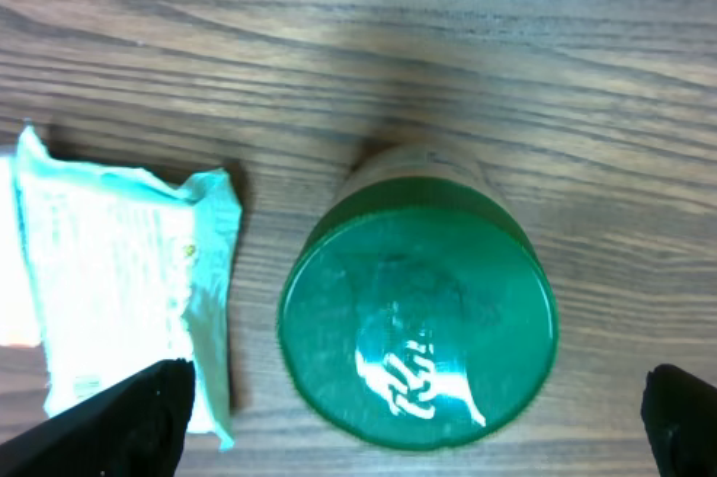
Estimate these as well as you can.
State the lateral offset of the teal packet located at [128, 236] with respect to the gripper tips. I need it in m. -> 0.102 meters left.
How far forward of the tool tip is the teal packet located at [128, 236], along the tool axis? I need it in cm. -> Roughly 7.3 centimeters.
